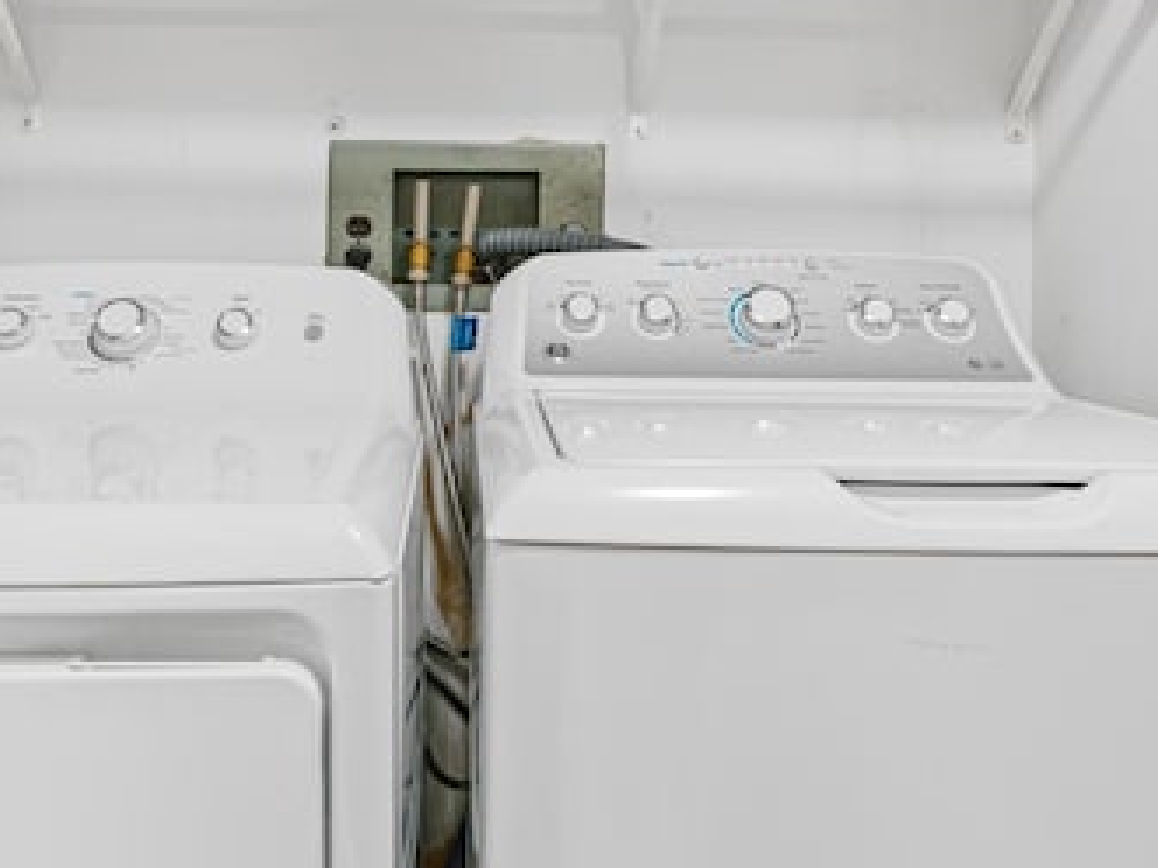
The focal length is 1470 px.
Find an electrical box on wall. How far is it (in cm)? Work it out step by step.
Pixel: (449, 180)
Opposite edges: (330, 215), (603, 176)
Size in pixels = √((603 - 330)² + (215 - 176)²) = 276 px
True size ≈ 36.8 cm
Depth = focal length × true size / size in pixels = 1470 × 36.8 / 276 = 196.0 cm
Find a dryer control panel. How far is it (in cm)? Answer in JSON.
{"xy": [131, 334], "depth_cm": 164.8}
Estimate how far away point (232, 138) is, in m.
1.98
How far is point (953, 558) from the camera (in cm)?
108.8
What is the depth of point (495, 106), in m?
1.98
